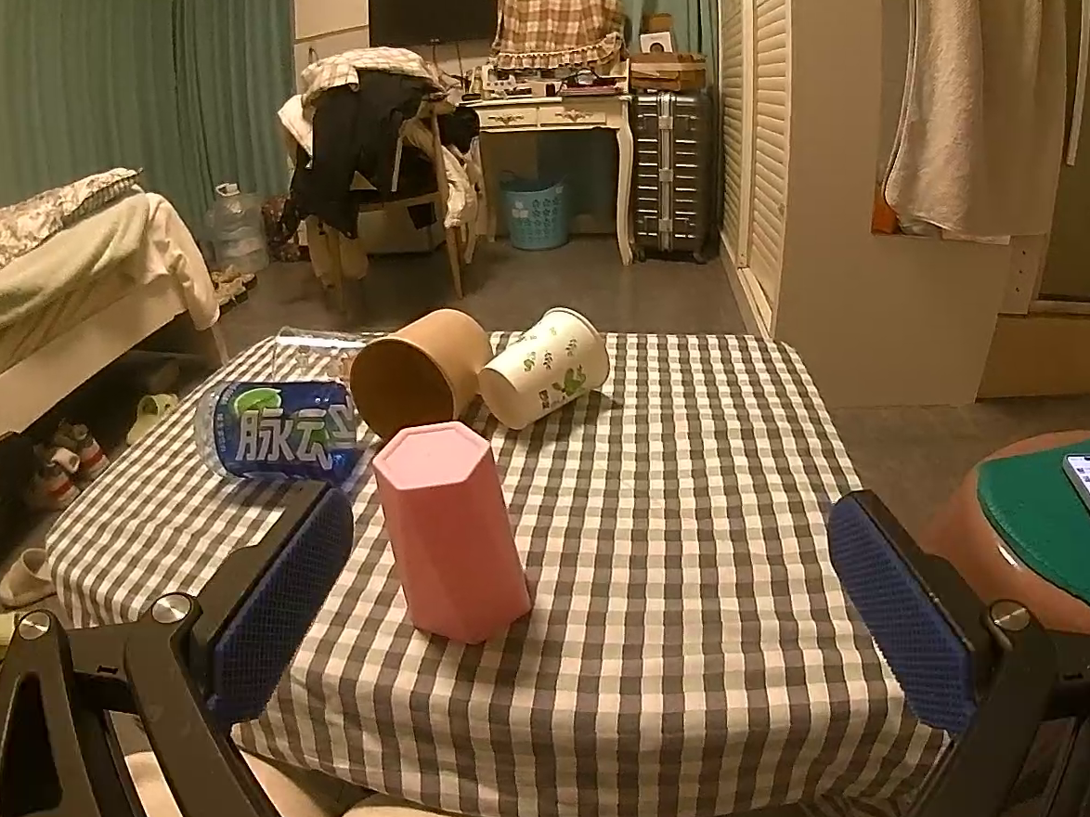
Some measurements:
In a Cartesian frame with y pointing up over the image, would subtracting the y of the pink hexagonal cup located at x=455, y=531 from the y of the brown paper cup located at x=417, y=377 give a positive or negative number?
Positive.
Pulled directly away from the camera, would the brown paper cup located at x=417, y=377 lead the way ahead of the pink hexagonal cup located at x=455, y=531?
Yes.
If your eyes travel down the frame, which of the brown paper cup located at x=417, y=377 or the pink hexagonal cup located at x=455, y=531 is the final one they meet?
The pink hexagonal cup.
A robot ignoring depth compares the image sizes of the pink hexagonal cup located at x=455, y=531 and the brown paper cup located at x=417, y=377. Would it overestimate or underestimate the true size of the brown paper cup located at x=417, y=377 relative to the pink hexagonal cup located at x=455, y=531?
Underestimate.
